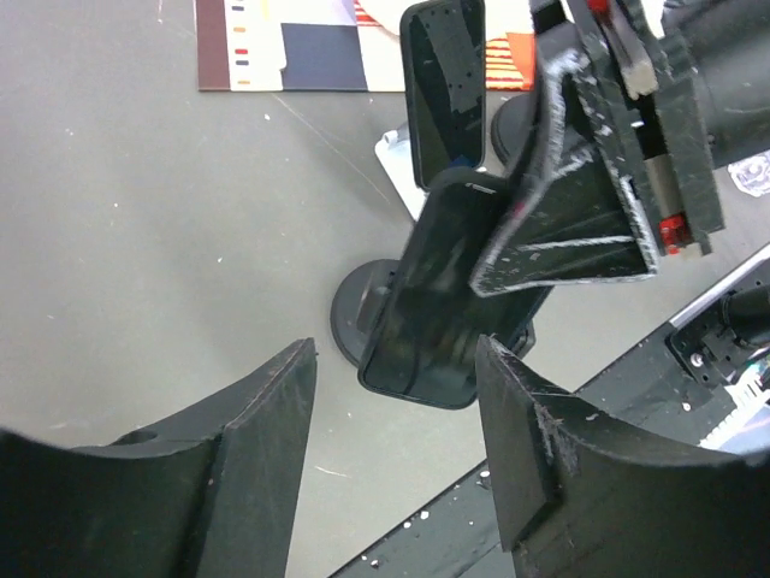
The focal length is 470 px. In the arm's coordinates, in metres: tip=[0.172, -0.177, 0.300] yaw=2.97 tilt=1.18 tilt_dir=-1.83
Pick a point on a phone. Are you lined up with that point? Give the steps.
Phone: at (442, 30)
Going straight down, the gripper lands at: (331, 406)
Offset right in the picture ~ 0.061 m
Offset up in the picture ~ 0.264 m
Picture right, in the arm's axes = (cos(yaw), sin(yaw)) = (cos(2.97), sin(2.97)) = (-0.985, 0.171)
Picture up, in the arm's axes = (-sin(yaw), cos(yaw)) = (-0.171, -0.985)
Move = offset right * picture right + offset up * picture up = 0.061 * (-0.985, 0.171) + 0.264 * (-0.171, -0.985) = (-0.105, -0.250) m
New position = tip + move = (0.172, -0.177) + (-0.105, -0.250) = (0.067, -0.427) m
Length of the move = sqrt((-0.105)**2 + (-0.250)**2) = 0.271 m
Lined up (within 0.02 m)? 0.271 >= 0.02, so no
